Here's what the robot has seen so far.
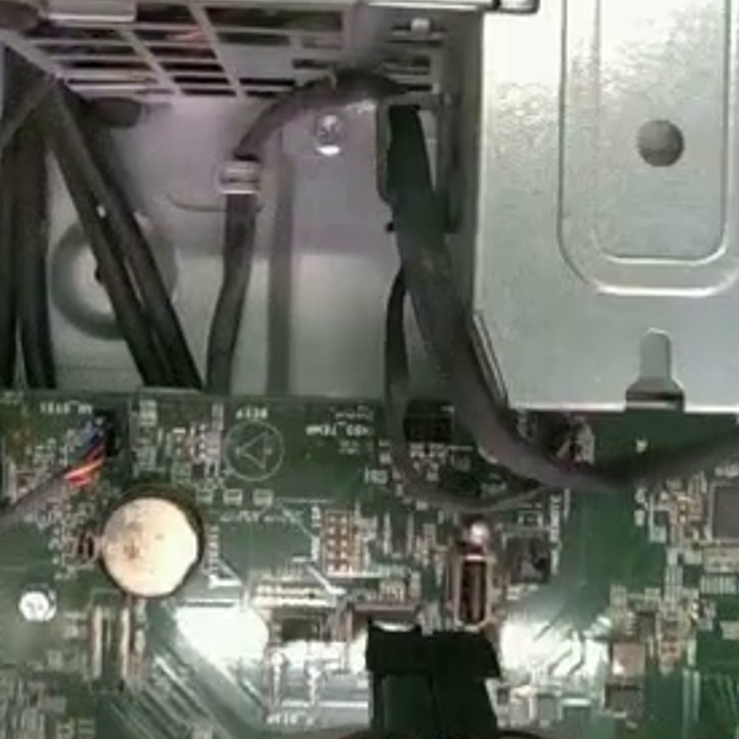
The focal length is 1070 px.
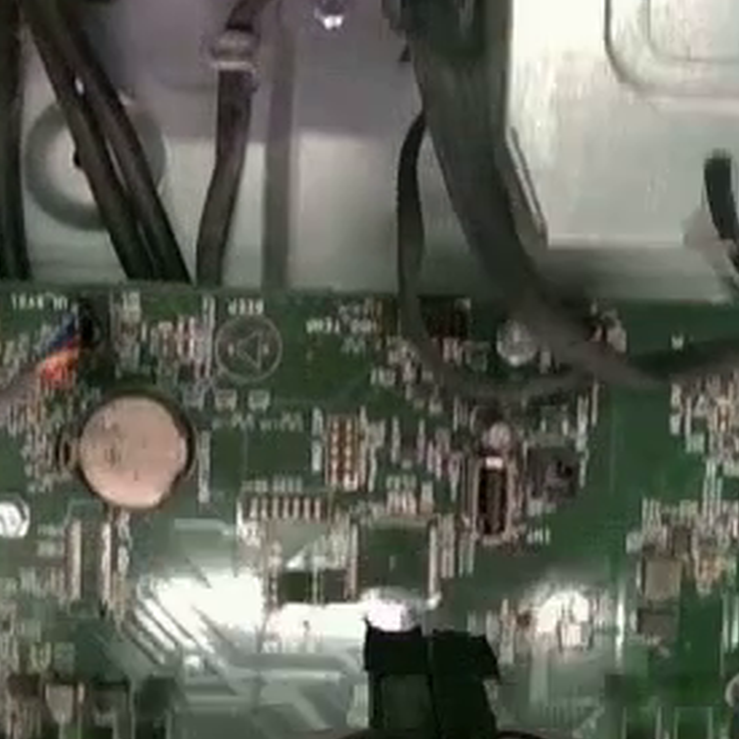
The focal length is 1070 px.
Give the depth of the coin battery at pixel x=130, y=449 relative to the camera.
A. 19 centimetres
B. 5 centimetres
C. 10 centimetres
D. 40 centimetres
A.
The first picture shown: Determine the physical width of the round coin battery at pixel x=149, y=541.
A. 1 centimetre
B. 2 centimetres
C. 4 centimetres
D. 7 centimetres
B.
